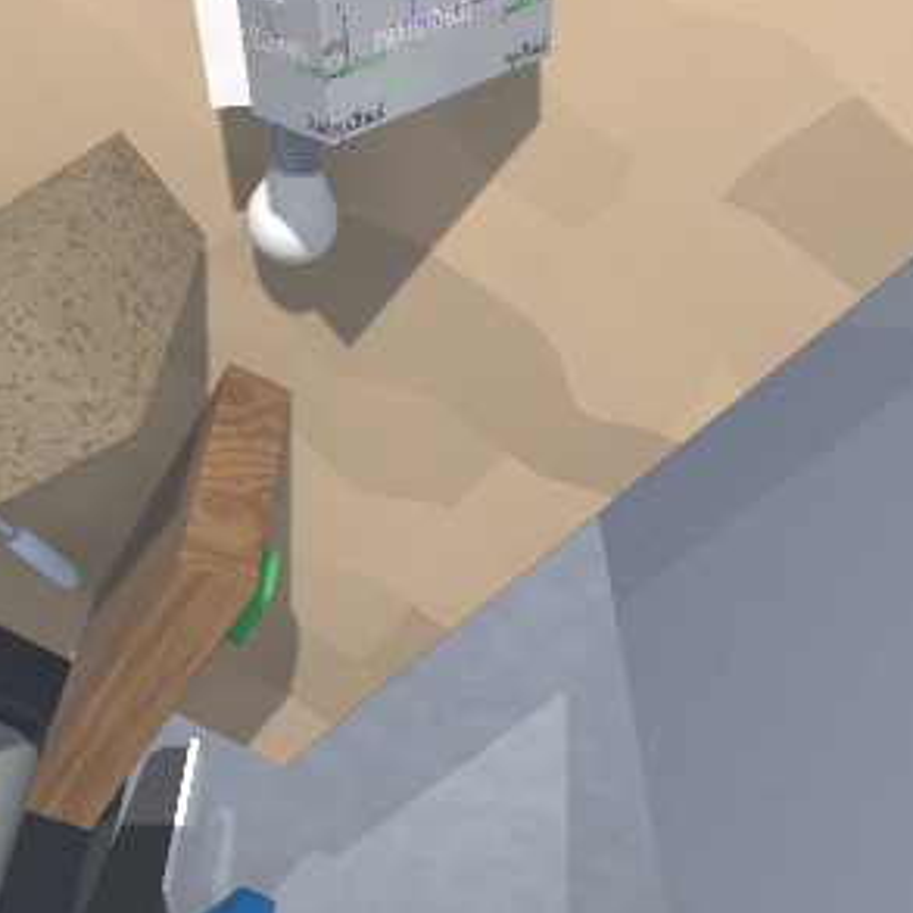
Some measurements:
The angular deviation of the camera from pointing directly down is 39°.
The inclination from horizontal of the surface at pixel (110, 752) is 0°.
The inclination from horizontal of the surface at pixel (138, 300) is 90°.
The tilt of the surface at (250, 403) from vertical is 0°.
